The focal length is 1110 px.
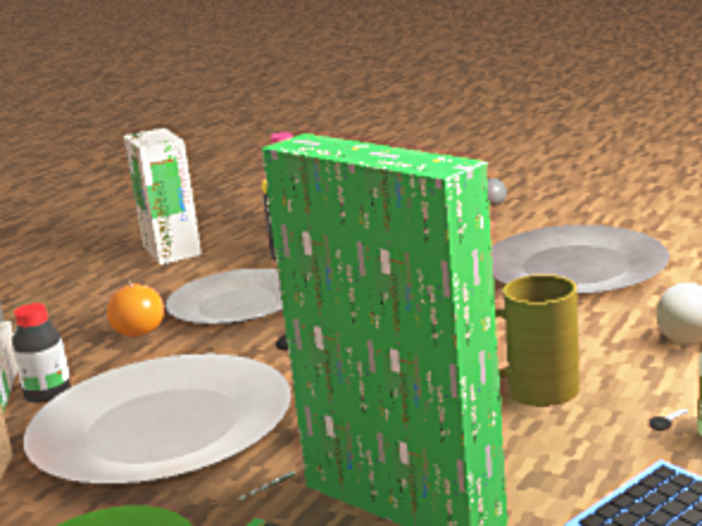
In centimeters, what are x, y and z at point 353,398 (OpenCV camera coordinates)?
(0.4, 11.2, 92.3)

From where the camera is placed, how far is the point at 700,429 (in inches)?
39.62

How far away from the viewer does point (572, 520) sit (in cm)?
88.9

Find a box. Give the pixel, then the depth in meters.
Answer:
(391, 332), 0.864 meters

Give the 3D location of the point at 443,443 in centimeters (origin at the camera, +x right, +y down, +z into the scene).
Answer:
(7.3, 14.1, 86.6)

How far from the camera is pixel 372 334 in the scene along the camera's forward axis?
34.66 inches

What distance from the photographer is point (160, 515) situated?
0.969m

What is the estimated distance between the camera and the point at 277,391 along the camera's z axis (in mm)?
1156

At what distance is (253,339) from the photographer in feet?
4.333

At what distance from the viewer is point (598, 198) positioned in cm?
166.4

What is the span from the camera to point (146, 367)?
1.244 metres
